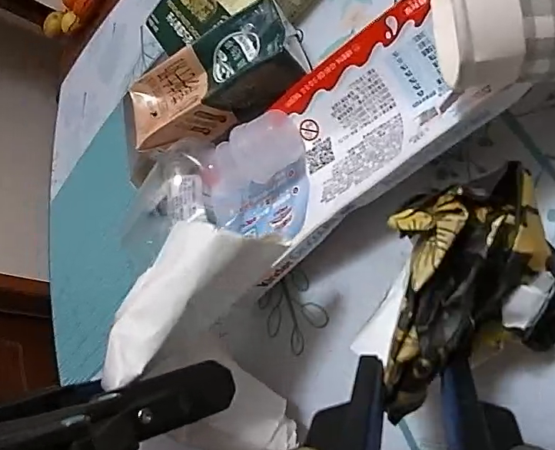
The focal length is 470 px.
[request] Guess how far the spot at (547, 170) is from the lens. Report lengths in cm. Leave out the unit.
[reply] 14.7
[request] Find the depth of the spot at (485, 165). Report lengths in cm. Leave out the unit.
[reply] 16.4
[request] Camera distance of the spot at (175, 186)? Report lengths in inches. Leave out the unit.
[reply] 9.7
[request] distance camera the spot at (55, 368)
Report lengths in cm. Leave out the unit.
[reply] 203.1
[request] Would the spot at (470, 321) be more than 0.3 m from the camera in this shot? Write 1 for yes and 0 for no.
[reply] 0
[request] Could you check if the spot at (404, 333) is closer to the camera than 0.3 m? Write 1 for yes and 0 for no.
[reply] 1
